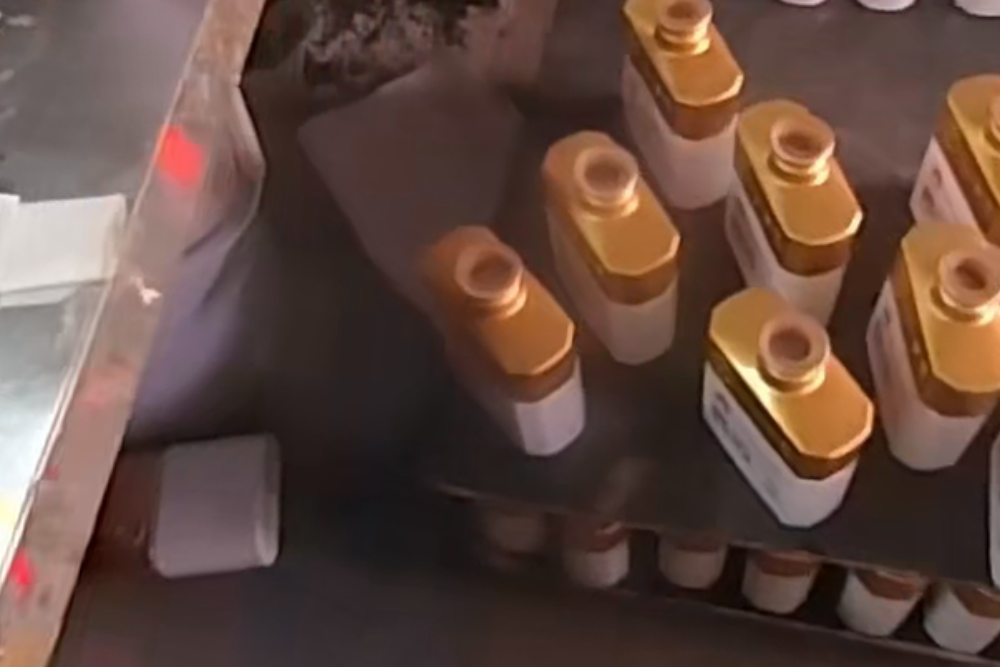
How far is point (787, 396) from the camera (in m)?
0.659
